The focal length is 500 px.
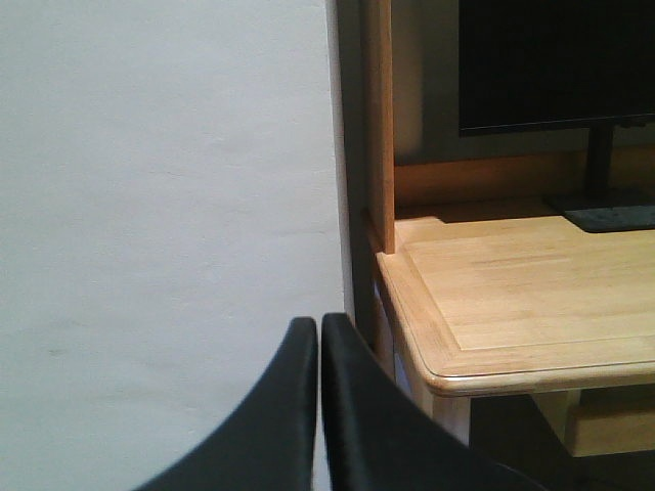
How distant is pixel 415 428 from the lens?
0.073 meters

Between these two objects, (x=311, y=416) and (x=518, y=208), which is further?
(x=518, y=208)

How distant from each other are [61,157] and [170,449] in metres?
0.512

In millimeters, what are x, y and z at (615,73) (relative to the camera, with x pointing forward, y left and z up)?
(754, -437, 221)

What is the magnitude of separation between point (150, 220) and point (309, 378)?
69.4 centimetres

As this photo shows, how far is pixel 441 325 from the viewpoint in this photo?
547mm

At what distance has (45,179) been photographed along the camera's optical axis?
0.713 m

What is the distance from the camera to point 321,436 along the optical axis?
10.8 centimetres

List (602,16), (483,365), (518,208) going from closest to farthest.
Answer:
(483,365)
(602,16)
(518,208)

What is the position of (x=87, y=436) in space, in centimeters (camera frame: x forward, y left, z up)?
(85.2, 38.2, -35.4)

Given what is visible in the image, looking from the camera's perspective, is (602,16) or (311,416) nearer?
(311,416)

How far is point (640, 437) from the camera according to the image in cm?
50.3

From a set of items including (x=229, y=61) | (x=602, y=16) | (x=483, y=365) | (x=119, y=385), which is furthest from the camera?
(x=119, y=385)

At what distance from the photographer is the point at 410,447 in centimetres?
6.8

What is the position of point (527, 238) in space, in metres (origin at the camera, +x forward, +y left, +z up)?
(0.763, -0.313, -0.023)

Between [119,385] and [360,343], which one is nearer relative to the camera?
[360,343]

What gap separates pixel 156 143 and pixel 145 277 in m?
0.205

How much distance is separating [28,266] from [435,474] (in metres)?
0.823

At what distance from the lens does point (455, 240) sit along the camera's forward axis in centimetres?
77.9

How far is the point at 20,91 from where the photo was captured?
2.206 feet

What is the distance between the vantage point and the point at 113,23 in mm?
651

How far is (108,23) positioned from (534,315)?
0.620 metres

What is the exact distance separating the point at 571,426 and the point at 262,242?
44.8 cm
